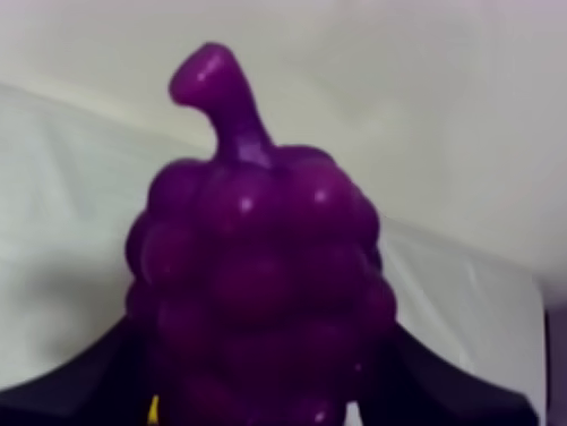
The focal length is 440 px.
* **distance camera to pixel 474,333:** 59 centimetres
* **estimated 3D distance, pixel 43,209 to pixel 481,188:** 51 centimetres
* **distance between pixel 109,309 and pixel 474,333:** 50 centimetres
* **closest to lens, pixel 43,209 or pixel 429,330:** pixel 43,209
* **distance from pixel 298,44 to pixel 429,330:** 40 centimetres
* **pixel 481,188 distance from lens:** 52 centimetres
* **pixel 298,44 camera distance:** 37 centimetres
